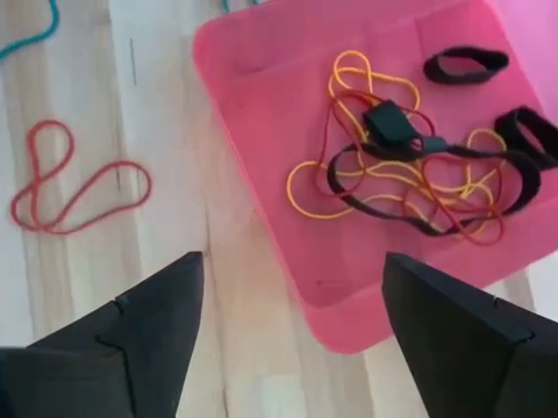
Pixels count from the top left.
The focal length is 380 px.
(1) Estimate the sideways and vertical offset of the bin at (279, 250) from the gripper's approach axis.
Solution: 0.2 centimeters to the left / 6.3 centimeters down
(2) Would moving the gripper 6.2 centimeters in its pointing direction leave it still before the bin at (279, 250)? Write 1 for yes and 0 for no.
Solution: 1
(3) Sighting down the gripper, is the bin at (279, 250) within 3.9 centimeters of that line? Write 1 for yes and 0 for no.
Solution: 0
